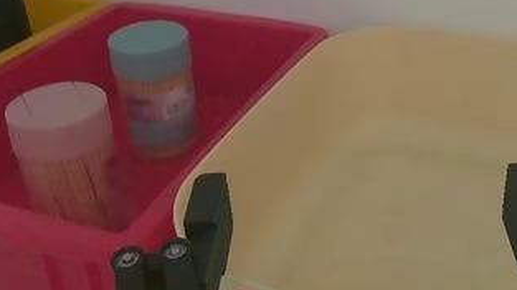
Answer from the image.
Question: Let's figure out how wide the blue-lidded canister at (149, 50) is. Answer in inches. Leave out the unit.
Answer: 1.7

Question: The pink-lidded canister at (61, 134) and the blue-lidded canister at (149, 50): which one is nearer to the camera?
Answer: pink-lidded canister

Question: Can u tell how long the blue-lidded canister at (149, 50) is
Answer in inches. Leave out the unit.
Answer: 3.4

